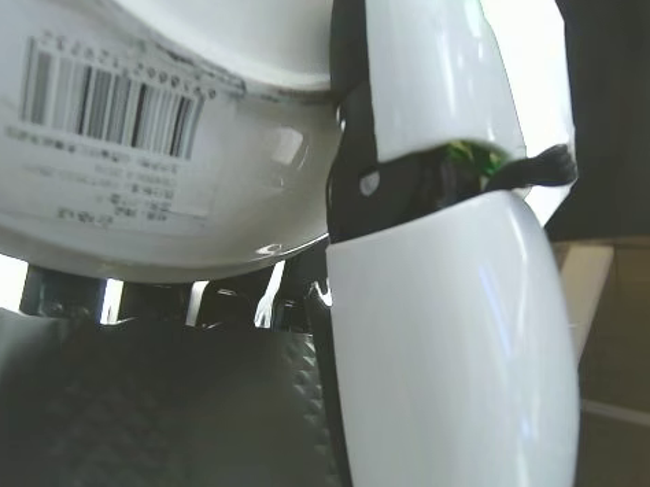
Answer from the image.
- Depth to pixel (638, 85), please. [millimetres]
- 760mm.
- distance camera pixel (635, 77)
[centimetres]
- 75.7cm.
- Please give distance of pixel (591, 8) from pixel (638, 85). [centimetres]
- 14.1cm.
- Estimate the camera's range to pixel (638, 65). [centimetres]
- 74.7cm.
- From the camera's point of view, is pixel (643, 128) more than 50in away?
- No.
